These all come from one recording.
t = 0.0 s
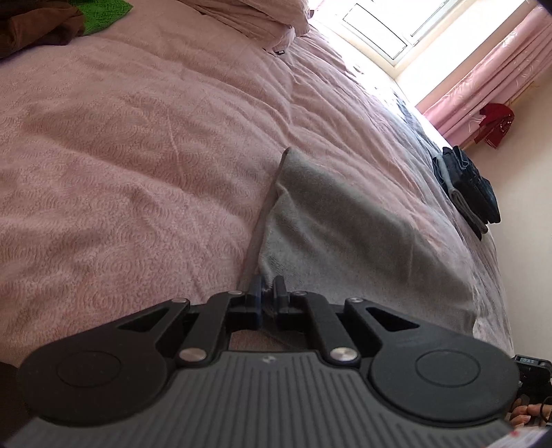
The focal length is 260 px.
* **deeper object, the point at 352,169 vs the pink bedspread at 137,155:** the point at 352,169
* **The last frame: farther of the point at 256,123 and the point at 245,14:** the point at 245,14
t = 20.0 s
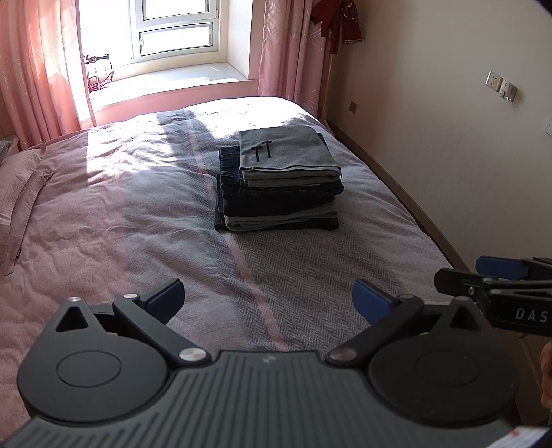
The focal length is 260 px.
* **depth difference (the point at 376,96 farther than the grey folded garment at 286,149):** 959 millimetres
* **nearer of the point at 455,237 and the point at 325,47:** the point at 455,237
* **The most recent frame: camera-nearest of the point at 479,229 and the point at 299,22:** the point at 479,229
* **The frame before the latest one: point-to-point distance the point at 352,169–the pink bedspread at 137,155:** 331 millimetres
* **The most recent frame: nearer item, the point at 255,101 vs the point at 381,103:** the point at 255,101
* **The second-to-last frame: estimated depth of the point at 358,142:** 511 millimetres
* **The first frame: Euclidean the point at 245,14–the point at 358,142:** 437 millimetres
